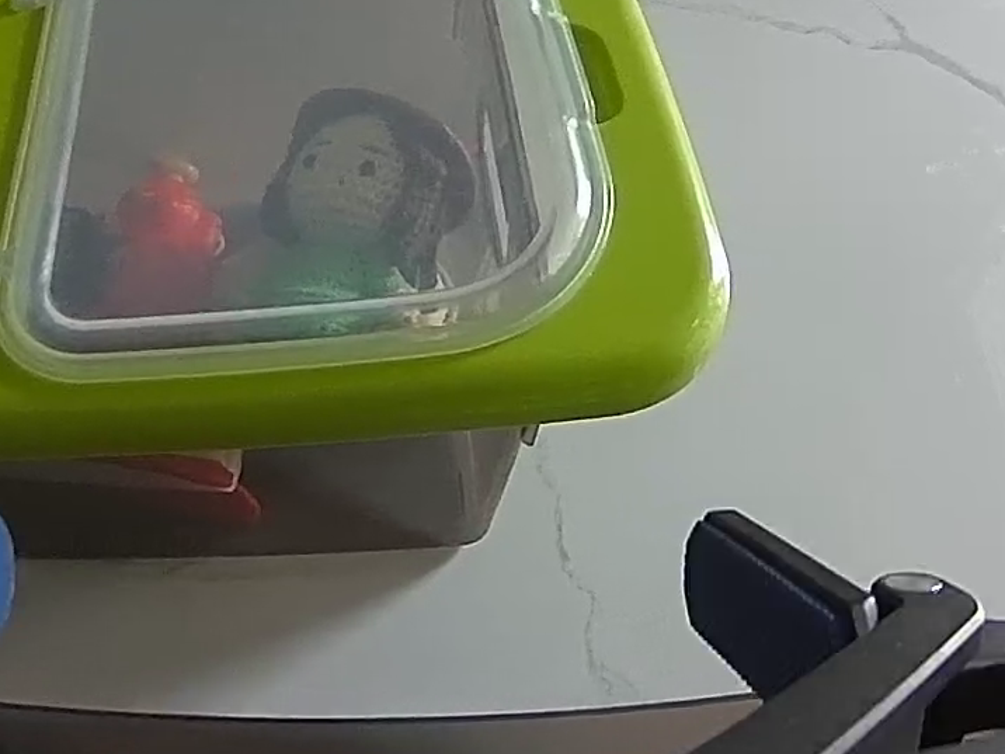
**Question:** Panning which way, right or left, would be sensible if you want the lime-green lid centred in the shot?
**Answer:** left

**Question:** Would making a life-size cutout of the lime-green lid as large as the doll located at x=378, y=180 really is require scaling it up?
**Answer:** no

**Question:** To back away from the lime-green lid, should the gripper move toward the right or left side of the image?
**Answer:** right

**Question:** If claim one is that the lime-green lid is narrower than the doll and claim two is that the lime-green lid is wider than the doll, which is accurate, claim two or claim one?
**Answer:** claim two

